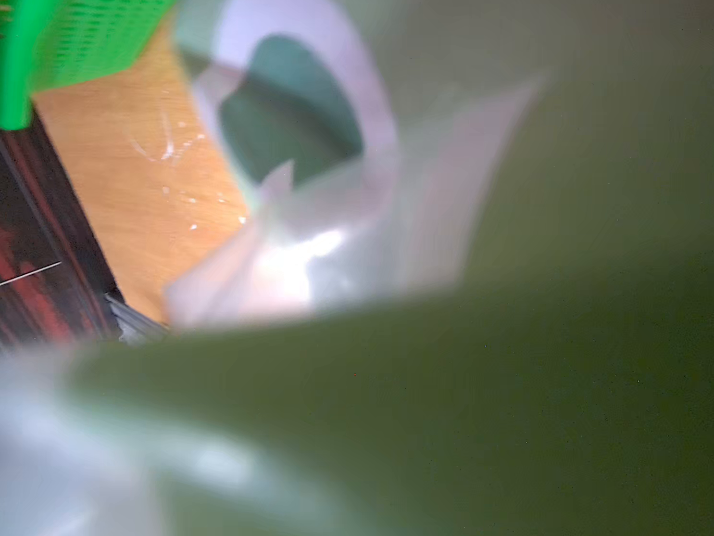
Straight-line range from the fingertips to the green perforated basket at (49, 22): 21 centimetres.
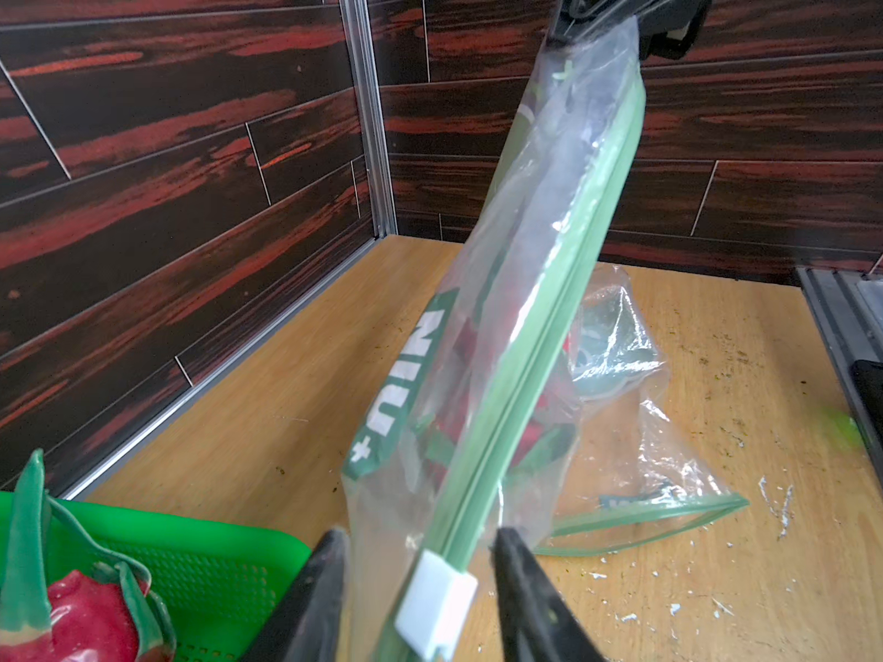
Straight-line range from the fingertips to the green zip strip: 7 centimetres.
